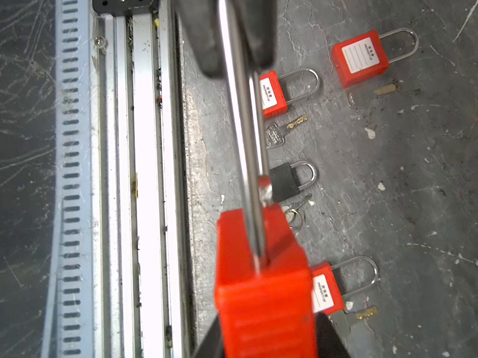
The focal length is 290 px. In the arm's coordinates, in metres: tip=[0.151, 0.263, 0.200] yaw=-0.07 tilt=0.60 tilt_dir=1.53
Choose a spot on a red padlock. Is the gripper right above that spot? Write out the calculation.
Red padlock: at (266, 304)
Where the gripper would land: (269, 325)
Error right in the picture ~ 0.000 m
Error up in the picture ~ 0.017 m
Picture right, in the arm's axes = (cos(yaw), sin(yaw)) = (cos(-0.07), sin(-0.07)) = (0.998, -0.070)
Picture up, in the arm's axes = (-sin(yaw), cos(yaw)) = (0.070, 0.998)
Move = error right * picture right + error up * picture up = 0.000 * (0.998, -0.070) + 0.017 * (0.070, 0.998) = (0.001, 0.017) m
Goal = tip + move = (0.151, 0.263) + (0.001, 0.017) = (0.152, 0.280) m
Length of the move = sqrt(0.001**2 + 0.017**2) = 0.017 m
Lined up (within 0.02 m)? 0.017 < 0.02, so yes
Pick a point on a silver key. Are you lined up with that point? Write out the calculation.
Silver key: at (282, 133)
Where the gripper would land: (269, 325)
Error right in the picture ~ 0.009 m
Error up in the picture ~ 0.105 m
Picture right, in the arm's axes = (cos(yaw), sin(yaw)) = (cos(-0.07), sin(-0.07)) = (0.998, -0.070)
Picture up, in the arm's axes = (-sin(yaw), cos(yaw)) = (0.070, 0.998)
Move = error right * picture right + error up * picture up = 0.009 * (0.998, -0.070) + 0.105 * (0.070, 0.998) = (0.016, 0.104) m
Goal = tip + move = (0.151, 0.263) + (0.016, 0.104) = (0.167, 0.367) m
Length of the move = sqrt(0.016**2 + 0.104**2) = 0.105 m
Lined up (within 0.02 m)? 0.105 >= 0.02, so no
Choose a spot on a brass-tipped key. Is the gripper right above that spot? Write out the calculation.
Brass-tipped key: at (363, 312)
Where the gripper would land: (269, 325)
Error right in the picture ~ 0.084 m
Error up in the picture ~ -0.060 m (measured parallel to the ground, though from here the point appears above the landing spot)
Picture right, in the arm's axes = (cos(yaw), sin(yaw)) = (cos(-0.07), sin(-0.07)) = (0.998, -0.070)
Picture up, in the arm's axes = (-sin(yaw), cos(yaw)) = (0.070, 0.998)
Move = error right * picture right + error up * picture up = 0.084 * (0.998, -0.070) + (-0.060) * (0.070, 0.998) = (0.080, -0.066) m
Goal = tip + move = (0.151, 0.263) + (0.080, -0.066) = (0.231, 0.197) m
Length of the move = sqrt(0.080**2 + (-0.066)**2) = 0.104 m
Lined up (within 0.02 m)? 0.104 >= 0.02, so no
